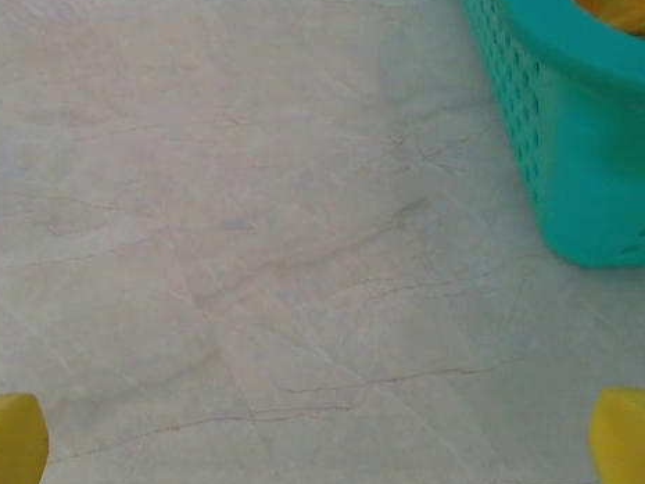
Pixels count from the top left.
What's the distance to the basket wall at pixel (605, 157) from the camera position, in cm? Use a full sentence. The basket wall at pixel (605, 157) sits 13.1 cm from the camera.
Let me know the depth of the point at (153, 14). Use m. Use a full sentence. The range from the camera to the point at (153, 14) is 0.307 m.
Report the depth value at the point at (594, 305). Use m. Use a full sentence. Relative to the camera, the point at (594, 305) sits at a depth of 0.179 m.
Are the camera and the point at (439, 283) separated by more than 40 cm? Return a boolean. false
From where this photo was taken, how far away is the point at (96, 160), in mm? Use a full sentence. The z-distance from the camera to the point at (96, 160) is 236 mm.
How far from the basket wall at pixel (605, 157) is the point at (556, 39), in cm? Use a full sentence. The estimated distance from the basket wall at pixel (605, 157) to the point at (556, 39) is 3.9 cm.
